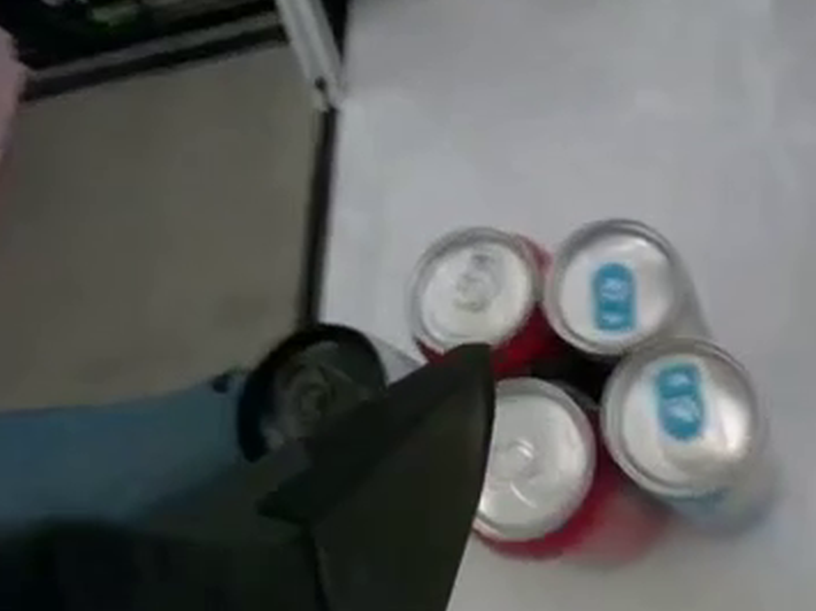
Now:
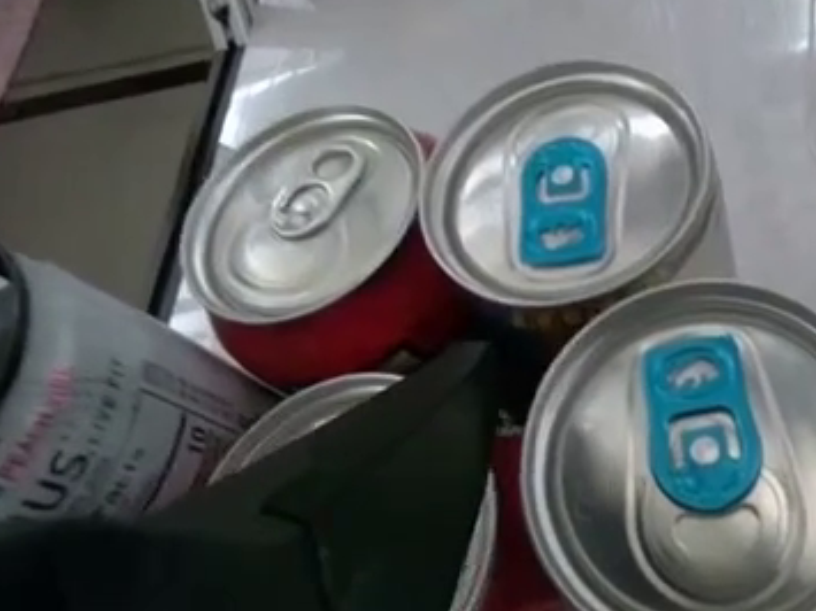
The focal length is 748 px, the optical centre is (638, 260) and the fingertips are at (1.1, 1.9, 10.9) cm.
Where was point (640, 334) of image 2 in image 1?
[652, 362]
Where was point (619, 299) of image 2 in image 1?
[643, 346]
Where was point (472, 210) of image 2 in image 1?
[567, 297]
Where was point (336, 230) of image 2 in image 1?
[494, 305]
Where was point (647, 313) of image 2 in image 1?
[655, 354]
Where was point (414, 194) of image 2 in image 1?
[535, 287]
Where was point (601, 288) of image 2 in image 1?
[634, 341]
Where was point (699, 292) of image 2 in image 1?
[680, 343]
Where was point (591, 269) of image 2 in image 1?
[630, 332]
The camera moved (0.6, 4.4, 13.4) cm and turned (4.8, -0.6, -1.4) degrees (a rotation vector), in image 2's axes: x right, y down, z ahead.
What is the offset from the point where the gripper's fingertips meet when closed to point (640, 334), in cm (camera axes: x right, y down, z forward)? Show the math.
Match in image 1: (652, 362)
Lens distortion: small
Without the rotation = (652, 362) rotated by (-4.8, 0.6, 1.4) degrees = (657, 427)
Shift in y = 427 - 334 = 93 px
Pixels from centre = 427 - 260 = 167 px
Depth = (focal length · move down - pixels from centre · move ahead) / shift = (748 · 4.4 - 167 · 13.4) / 93 = (3291.2 - 2237.8) / 93 = 1053.4 / 93 = 11.3 cm
Right of the camera = (x - centre x) · depth / focal length = (640 - 638) · 11.3 / 748 = 0.0 cm
Down from the camera = (y - centre y) · depth / focal length = (334 - 260) · 11.3 / 748 = 1.1 cm
Offset = (right, down, depth) - fingertips = (0.0, 1.1, 11.3) - (1.1, 1.9, 10.9) = (-1.1, -0.8, 0.4) cm
If I closed now, would that point be between the fingertips? maybe
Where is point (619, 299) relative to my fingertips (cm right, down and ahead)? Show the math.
Match in image 1: (643, 346)
Lens distortion: small
Without the rotation = (643, 346) rotated by (-4.8, 0.6, 1.4) degrees = (648, 410)
Shift in y = 410 - 299 = 111 px
Pixels from centre = 410 - 260 = 150 px
Depth = (focal length · move down - pixels from centre · move ahead) / shift = (748 · 4.4 - 150 · 13.4) / 111 = (3291.2 - 2010) / 111 = 1281.2 / 111 = 11.5 cm
Right of the camera = (x - centre x) · depth / focal length = (619 - 638) · 11.5 / 748 = -0.3 cm
Down from the camera = (y - centre y) · depth / focal length = (299 - 260) · 11.5 / 748 = 0.6 cm
Offset = (right, down, depth) - fingertips = (-0.3, 0.6, 11.5) - (1.1, 1.9, 10.9) = (-1.4, -1.3, 0.6) cm
If I closed now, would that point be between the fingertips? maybe
